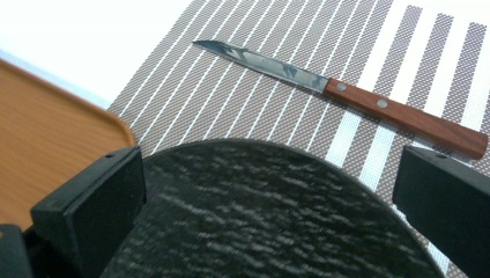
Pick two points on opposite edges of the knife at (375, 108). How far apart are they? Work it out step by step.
Physical size ≈ 20.1 cm
Endpoints: (197, 40), (485, 150)
Size in the image = √((485 - 197)² + (150 - 40)²) = 308 px
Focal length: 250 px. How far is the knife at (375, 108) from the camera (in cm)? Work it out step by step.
Distance = focal length × physical size / size in the image = 250 × 20.1 / 308 = 16.3 cm
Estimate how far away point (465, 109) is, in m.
0.162
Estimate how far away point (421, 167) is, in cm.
7.9
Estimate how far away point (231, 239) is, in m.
0.128
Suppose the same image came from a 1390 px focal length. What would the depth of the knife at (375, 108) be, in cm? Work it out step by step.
Distance = focal length × physical size / size in the image = 1390 × 20.1 / 308 = 90.7 cm
